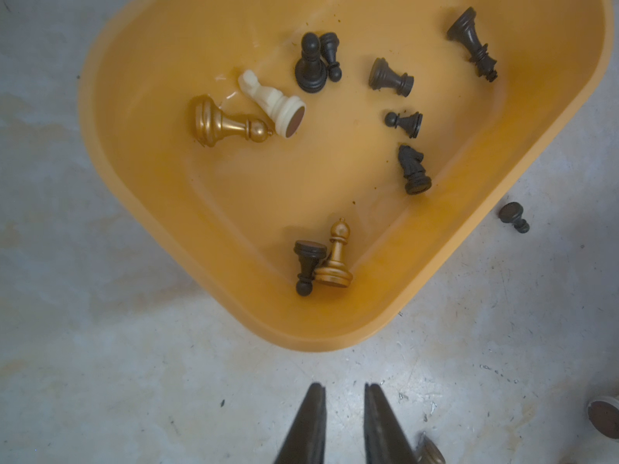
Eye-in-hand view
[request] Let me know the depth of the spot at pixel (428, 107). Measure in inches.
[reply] 7.2 in
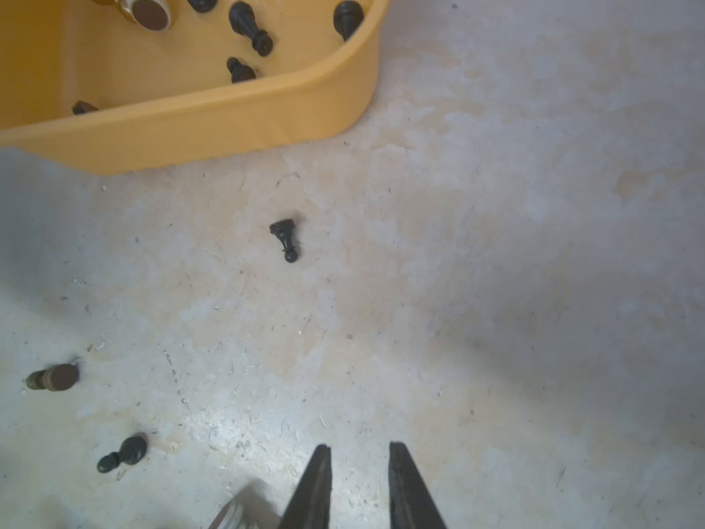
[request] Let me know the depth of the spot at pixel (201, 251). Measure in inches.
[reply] 7.9 in
